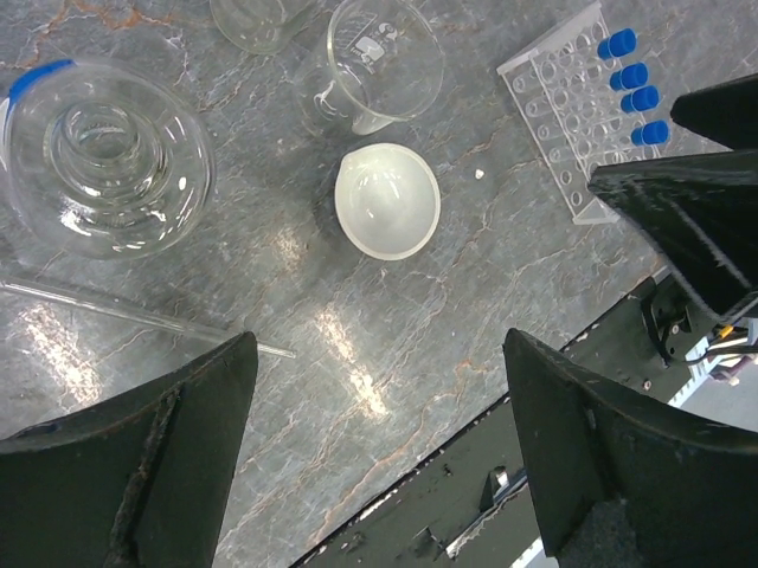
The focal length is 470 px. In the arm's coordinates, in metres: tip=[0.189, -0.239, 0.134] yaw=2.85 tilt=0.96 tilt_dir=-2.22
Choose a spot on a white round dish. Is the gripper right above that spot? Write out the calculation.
White round dish: pixel (387, 189)
Where the gripper would land: (284, 318)
Offset right in the picture: about 0.056 m
Offset up in the picture: about 0.074 m
Picture right, in the arm's axes = (cos(yaw), sin(yaw)) = (cos(2.85), sin(2.85)) = (-0.958, 0.287)
Picture up, in the arm's axes = (-sin(yaw), cos(yaw)) = (-0.287, -0.958)
Move = offset right * picture right + offset up * picture up = 0.056 * (-0.958, 0.287) + 0.074 * (-0.287, -0.958) = (-0.075, -0.055) m
Target = tip + move = (0.189, -0.239) + (-0.075, -0.055) = (0.114, -0.294) m
Length of the move = sqrt((-0.075)^2 + (-0.055)^2) = 0.093 m
Lined up (within 0.02 m)? 0.093 >= 0.02, so no
